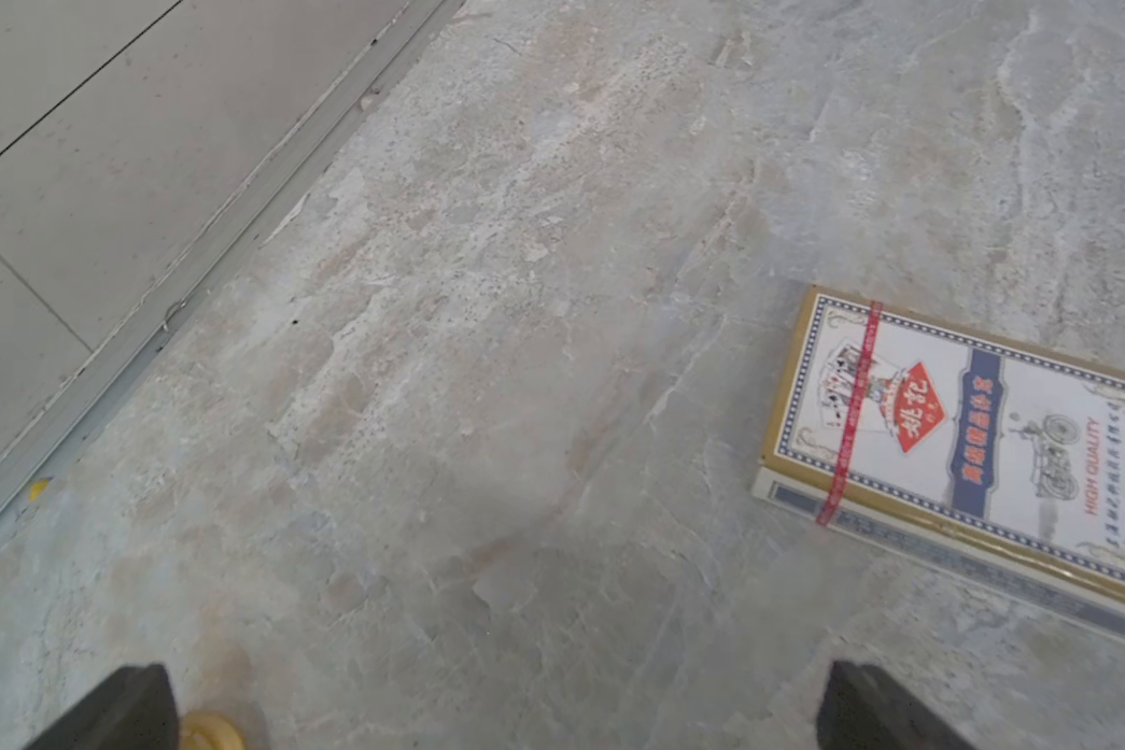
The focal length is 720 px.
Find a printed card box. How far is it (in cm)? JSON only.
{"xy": [1014, 447], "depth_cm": 17.2}
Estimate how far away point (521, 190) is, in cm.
27.3
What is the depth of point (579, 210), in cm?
26.3
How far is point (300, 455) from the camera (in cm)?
21.9
